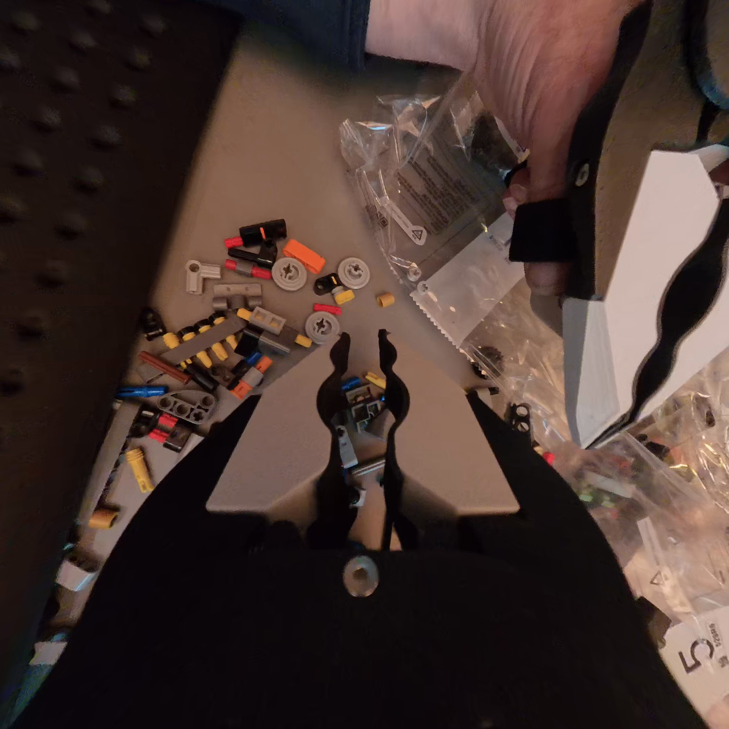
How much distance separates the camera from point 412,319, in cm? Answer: Roughly 19.0 centimetres.
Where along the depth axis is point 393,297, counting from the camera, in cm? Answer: Looks like 18.3 centimetres.
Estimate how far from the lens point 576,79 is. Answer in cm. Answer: About 9.9 centimetres from the camera.
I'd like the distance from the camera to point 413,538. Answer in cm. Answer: Maybe 16.8 centimetres.
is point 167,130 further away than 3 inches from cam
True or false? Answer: True
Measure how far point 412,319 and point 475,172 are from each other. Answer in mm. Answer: I'd say 117 millimetres.
